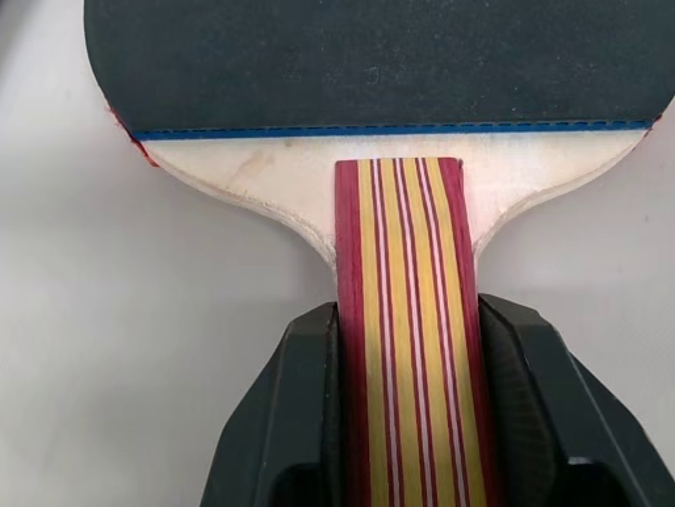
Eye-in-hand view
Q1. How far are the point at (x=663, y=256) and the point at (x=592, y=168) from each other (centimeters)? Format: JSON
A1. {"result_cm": 3.2}

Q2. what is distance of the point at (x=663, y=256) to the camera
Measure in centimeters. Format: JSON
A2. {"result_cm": 11.5}

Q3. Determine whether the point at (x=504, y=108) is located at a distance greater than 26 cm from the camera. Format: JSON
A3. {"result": false}

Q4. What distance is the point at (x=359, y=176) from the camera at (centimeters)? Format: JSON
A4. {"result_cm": 10.2}

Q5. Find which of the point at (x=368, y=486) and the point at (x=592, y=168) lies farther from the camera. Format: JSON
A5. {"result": "point at (x=592, y=168)"}

